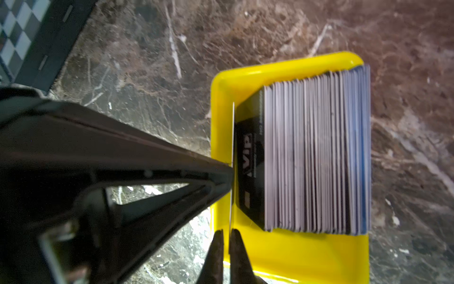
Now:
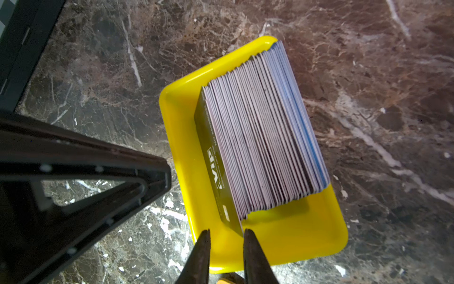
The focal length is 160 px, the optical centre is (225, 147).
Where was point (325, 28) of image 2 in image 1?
[398, 37]
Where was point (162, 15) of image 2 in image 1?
[210, 4]
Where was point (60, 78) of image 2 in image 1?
[97, 60]
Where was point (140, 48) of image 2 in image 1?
[183, 38]
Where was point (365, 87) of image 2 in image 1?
[438, 109]
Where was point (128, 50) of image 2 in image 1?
[170, 38]
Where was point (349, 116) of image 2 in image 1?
[413, 139]
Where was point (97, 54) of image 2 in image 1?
[137, 39]
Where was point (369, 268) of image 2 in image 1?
out of view
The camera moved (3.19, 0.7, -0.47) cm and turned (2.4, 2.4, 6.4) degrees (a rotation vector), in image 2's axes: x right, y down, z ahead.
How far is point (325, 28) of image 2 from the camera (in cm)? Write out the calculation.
Match in image 1: (398, 37)
Lens distortion: small, but non-square pixels can throw off triangulation
Depth ≈ 13.3 cm
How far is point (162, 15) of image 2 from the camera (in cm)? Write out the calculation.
Match in image 1: (210, 4)
Lens distortion: small, but non-square pixels can throw off triangulation
Depth ≈ 17.9 cm
